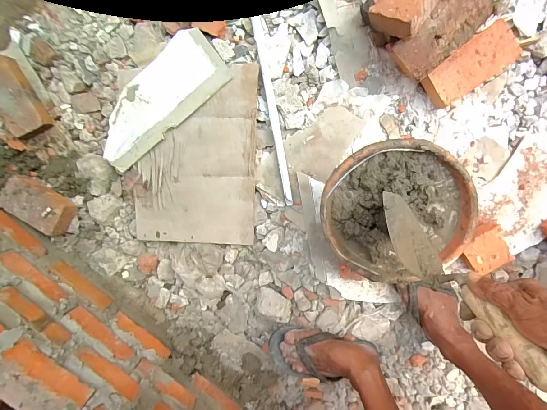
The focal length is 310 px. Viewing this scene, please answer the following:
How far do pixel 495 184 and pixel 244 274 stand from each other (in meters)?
0.590

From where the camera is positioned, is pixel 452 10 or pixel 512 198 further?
pixel 512 198

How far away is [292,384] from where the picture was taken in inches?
31.60

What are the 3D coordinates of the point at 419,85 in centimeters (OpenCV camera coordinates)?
(29.6, -24.3, 62.6)

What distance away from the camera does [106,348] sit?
64.5 cm

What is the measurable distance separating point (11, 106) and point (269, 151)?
53.9cm

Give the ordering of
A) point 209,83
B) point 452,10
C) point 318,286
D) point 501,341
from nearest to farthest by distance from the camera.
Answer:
point 501,341 → point 452,10 → point 209,83 → point 318,286

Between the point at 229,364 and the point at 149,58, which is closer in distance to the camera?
the point at 149,58

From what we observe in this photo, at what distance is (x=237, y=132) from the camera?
0.652 m

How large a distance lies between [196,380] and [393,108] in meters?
0.766

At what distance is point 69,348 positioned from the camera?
595mm

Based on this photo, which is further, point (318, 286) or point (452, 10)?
point (318, 286)

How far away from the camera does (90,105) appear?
704 millimetres

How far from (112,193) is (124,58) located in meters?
0.298

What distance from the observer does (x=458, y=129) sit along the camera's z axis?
2.079 ft

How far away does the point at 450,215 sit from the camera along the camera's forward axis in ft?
1.713

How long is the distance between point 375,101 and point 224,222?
413 mm

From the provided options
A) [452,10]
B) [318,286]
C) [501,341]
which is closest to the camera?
[501,341]

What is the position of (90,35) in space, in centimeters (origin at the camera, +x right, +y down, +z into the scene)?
(-38.6, -35.8, 67.5)

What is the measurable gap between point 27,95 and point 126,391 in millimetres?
630

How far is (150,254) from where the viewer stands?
29.71 inches

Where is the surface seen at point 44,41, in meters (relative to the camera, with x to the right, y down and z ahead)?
(-0.484, -0.347, 0.680)

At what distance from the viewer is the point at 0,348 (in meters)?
0.512
